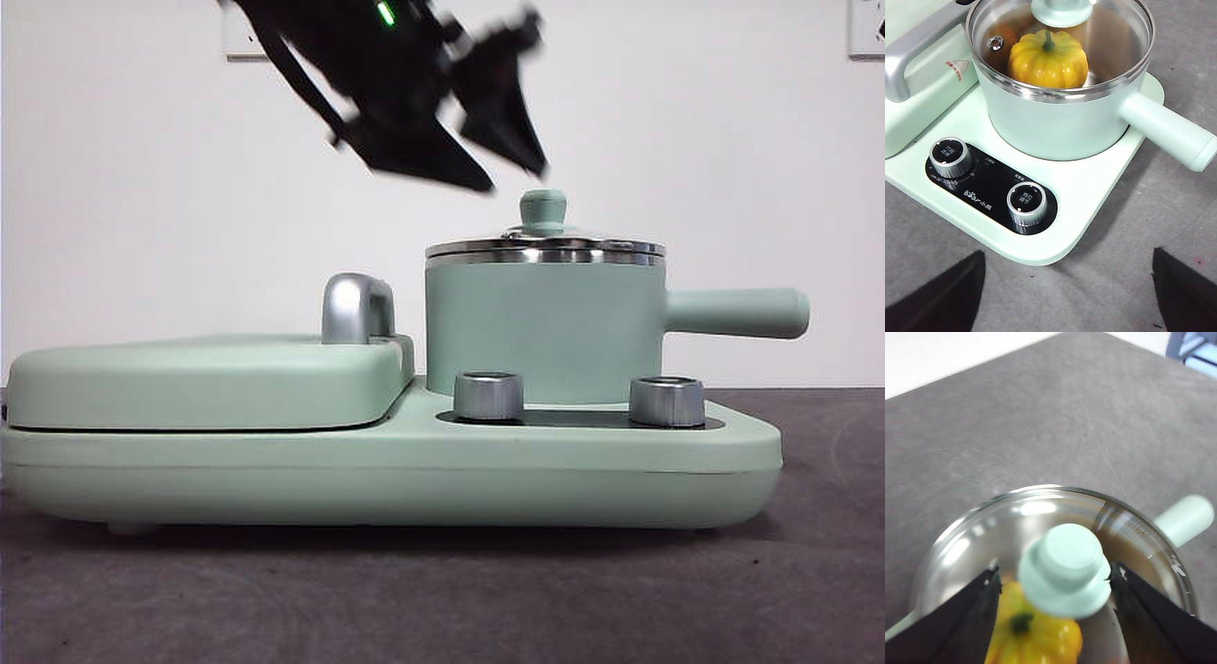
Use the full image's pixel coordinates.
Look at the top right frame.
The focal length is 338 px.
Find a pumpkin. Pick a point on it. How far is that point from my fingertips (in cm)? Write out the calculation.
Where the fingertips would meet: at (1070, 260), depth: about 12.3 cm
Pumpkin: at (1048, 60), depth: about 32.3 cm
Forward = object depth - fingertip depth = 32.3 - 12.3 = 20.0 cm
Right of the fingertips: about -1.9 cm
Down from the fingertips: about -14.3 cm
Total distance = sqrt(forward^2 + right^2 + down^2) = sqrt(20.0^2 + (-1.9)^2 + (-14.3)^2) = 24.7 cm
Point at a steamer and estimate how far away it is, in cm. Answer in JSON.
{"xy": [1055, 119], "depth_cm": 27.4}
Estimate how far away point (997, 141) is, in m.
0.33
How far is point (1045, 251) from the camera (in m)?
0.28
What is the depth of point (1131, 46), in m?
0.31
